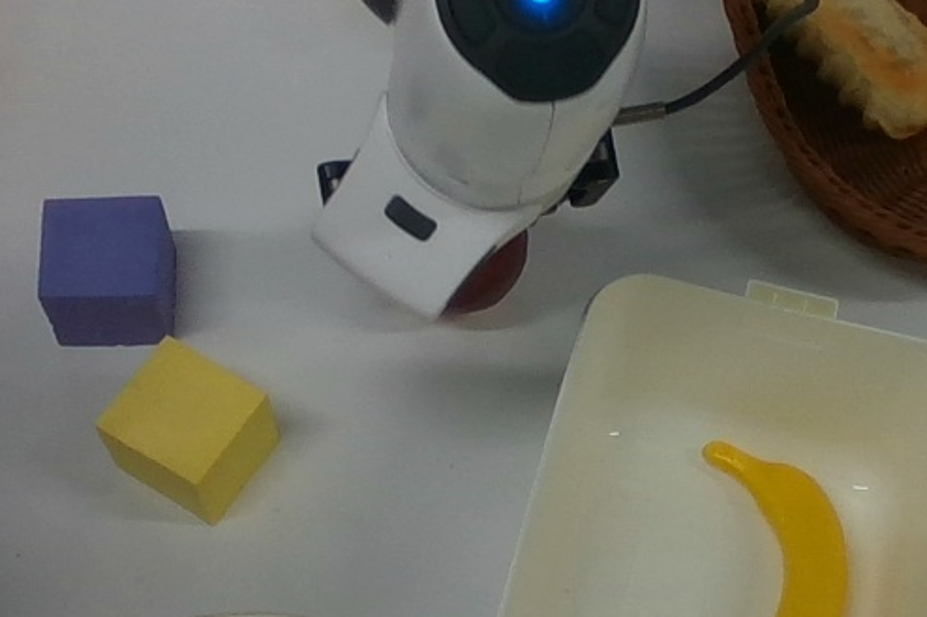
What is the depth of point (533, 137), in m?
0.57
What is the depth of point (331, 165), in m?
0.78
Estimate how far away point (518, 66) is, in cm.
54.1
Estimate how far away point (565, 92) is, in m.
0.55
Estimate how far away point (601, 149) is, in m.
0.80
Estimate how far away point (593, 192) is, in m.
0.82
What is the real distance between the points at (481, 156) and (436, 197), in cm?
8.0
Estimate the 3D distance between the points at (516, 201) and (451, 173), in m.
0.03
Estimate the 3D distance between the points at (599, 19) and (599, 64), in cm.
1.5
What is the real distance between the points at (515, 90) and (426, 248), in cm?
13.9
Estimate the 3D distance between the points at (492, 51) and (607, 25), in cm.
3.9
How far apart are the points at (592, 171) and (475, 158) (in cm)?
20.4
